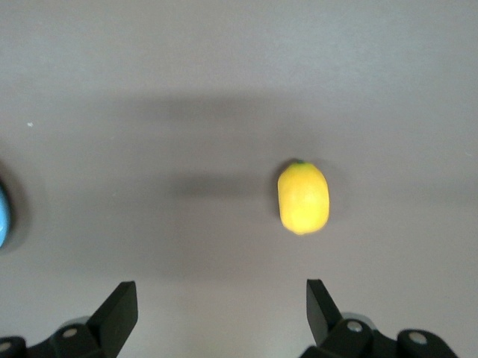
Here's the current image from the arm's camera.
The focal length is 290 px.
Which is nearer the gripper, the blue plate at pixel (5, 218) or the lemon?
lemon
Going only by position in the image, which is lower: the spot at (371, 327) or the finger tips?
the spot at (371, 327)
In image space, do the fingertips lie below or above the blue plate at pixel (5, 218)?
below
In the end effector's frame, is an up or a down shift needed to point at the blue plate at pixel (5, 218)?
down
